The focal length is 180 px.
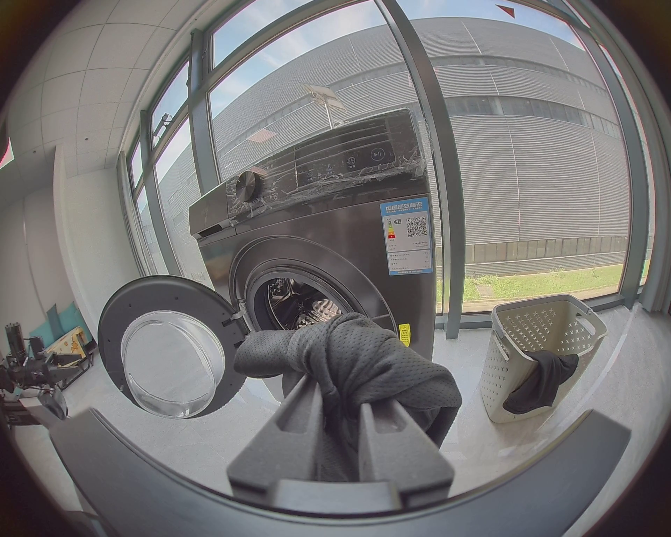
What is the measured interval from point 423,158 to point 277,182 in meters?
0.230

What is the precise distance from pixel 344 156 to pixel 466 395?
0.865 m

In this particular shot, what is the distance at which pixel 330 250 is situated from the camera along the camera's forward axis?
30.3 cm

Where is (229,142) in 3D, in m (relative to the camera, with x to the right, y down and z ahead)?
(-0.819, -0.958, 1.089)

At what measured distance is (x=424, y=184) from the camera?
0.216 m

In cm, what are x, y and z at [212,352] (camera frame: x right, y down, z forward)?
(-33.4, 22.6, 40.5)

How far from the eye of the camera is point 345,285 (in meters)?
0.326

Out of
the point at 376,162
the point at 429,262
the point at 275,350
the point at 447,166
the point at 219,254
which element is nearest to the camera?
the point at 275,350

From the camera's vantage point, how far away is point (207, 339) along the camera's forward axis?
15.74 inches

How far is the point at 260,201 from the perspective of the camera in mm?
307

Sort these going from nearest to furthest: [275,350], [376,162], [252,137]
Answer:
1. [275,350]
2. [376,162]
3. [252,137]

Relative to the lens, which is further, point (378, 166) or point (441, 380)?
point (378, 166)

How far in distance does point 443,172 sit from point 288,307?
0.819 meters

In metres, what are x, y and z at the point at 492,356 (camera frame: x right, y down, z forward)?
(0.500, 0.283, 0.432)

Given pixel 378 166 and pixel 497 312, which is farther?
pixel 497 312

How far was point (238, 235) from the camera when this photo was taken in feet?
1.211

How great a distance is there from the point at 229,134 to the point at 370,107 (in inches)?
42.02

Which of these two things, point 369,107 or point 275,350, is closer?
point 275,350

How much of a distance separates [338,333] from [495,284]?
1.101 metres

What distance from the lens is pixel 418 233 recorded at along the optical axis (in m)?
0.242

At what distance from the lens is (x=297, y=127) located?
884 mm

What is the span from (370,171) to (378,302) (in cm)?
21.1

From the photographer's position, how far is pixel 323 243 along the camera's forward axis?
30.2 centimetres
